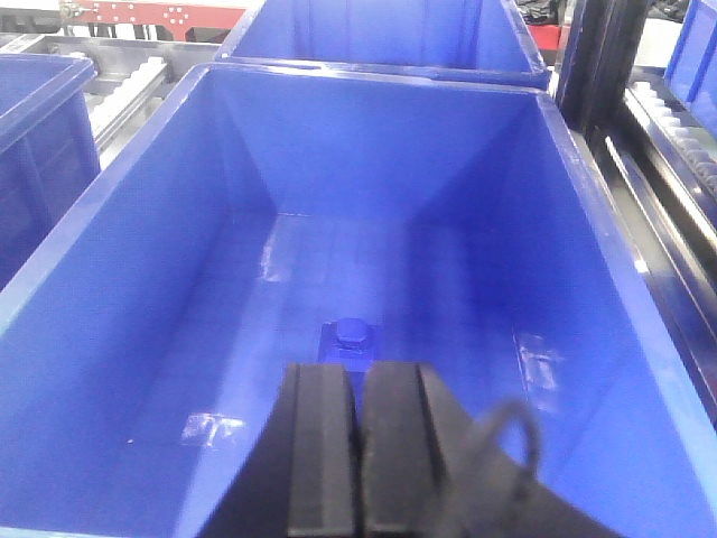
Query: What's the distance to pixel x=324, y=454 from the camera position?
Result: around 8.3 cm
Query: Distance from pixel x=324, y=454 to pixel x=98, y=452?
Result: around 35.5 cm
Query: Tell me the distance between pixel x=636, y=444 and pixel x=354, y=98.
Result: around 40.4 cm
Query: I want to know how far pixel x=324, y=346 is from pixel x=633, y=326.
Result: around 20.1 cm
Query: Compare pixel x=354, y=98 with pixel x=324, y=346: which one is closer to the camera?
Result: pixel x=324, y=346
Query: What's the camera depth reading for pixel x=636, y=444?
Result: around 28.6 cm
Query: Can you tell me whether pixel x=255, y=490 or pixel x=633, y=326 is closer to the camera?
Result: pixel x=255, y=490
